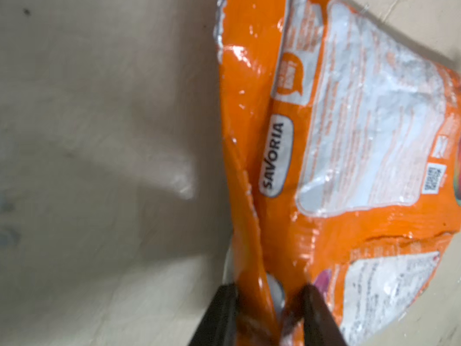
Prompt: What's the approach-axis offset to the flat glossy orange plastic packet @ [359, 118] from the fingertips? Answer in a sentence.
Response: Moving straight along its axis, the tool tip reaches the level of the flat glossy orange plastic packet @ [359, 118] after 21 mm.

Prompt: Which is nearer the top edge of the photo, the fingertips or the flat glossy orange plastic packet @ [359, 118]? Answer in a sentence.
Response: The flat glossy orange plastic packet @ [359, 118] is nearer the top of the photo than the fingertips.

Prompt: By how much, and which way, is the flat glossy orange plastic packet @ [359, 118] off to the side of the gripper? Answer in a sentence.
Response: The side offset from the fingertips to the flat glossy orange plastic packet @ [359, 118] works out to 29 mm to the right.

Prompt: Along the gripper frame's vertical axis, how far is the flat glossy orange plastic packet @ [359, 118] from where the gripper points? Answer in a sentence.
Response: From the hand camera's perspective, the flat glossy orange plastic packet @ [359, 118] is offset from the gripper centerline by 52 mm up.

